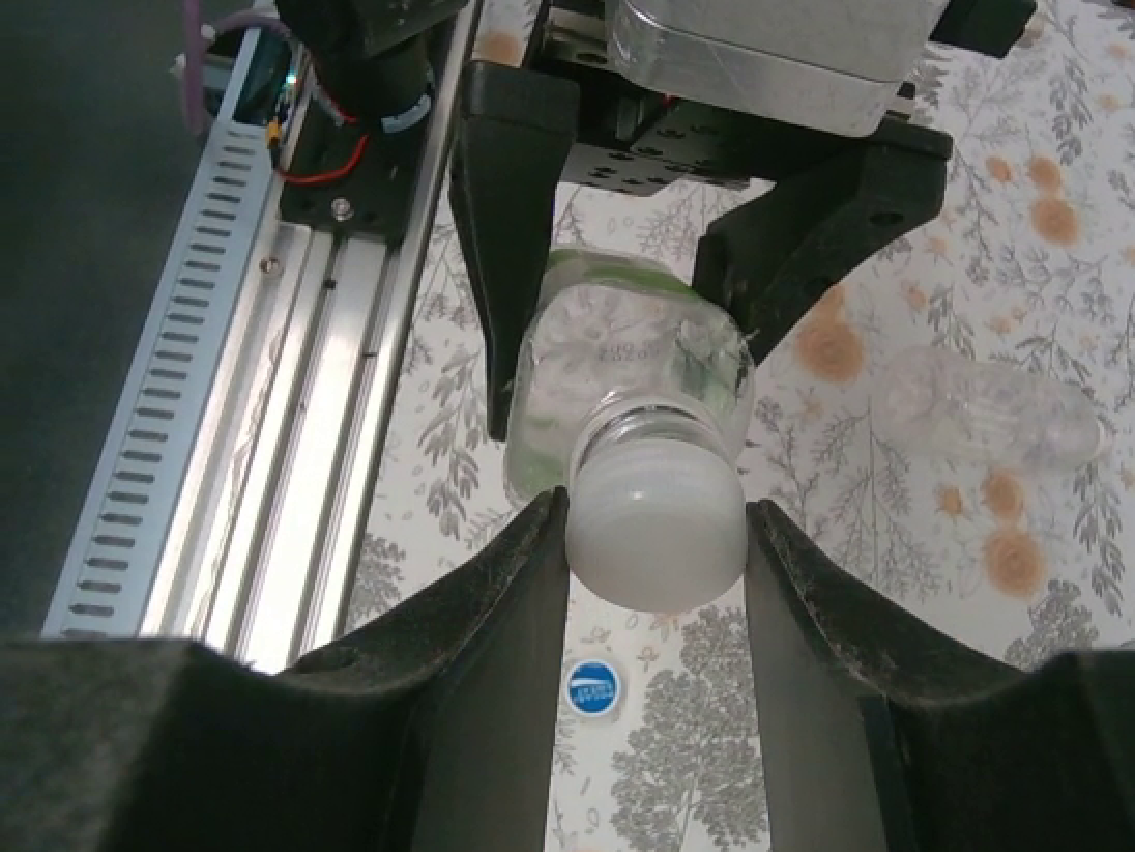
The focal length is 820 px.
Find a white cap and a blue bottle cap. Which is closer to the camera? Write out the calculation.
White cap: at (655, 527), depth ~ 13.9 cm
Blue bottle cap: at (591, 683), depth ~ 41.0 cm
Compare the depths: 13.9 < 41.0
Answer: white cap
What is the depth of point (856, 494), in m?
0.491
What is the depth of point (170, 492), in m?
0.409
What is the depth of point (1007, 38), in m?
0.118
